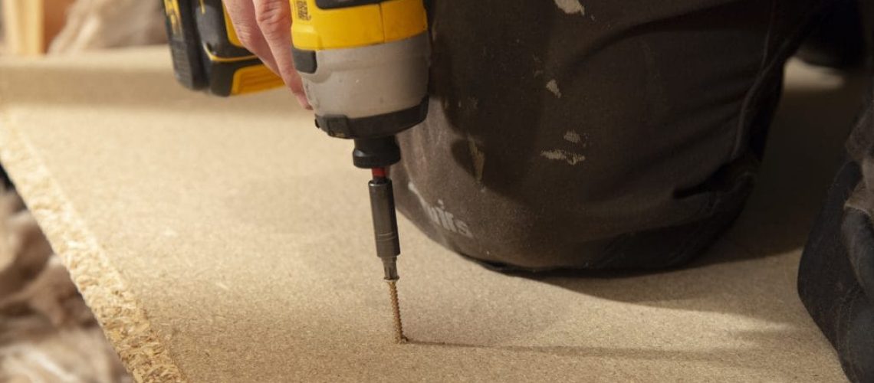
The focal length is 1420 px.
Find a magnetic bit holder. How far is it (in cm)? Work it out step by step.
Pixel: (385, 224)
Endpoints: (379, 176), (392, 280)
Size in the image = sqrt((392 - 379)^2 + (280 - 176)^2) = 105 px
True size ≈ 5.2 cm
Distance from the camera = focal length * true size / size in the image = 1420 * 5.2 / 105 = 70.3 cm
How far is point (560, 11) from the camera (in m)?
0.699
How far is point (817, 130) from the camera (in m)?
1.048
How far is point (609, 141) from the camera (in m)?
0.729
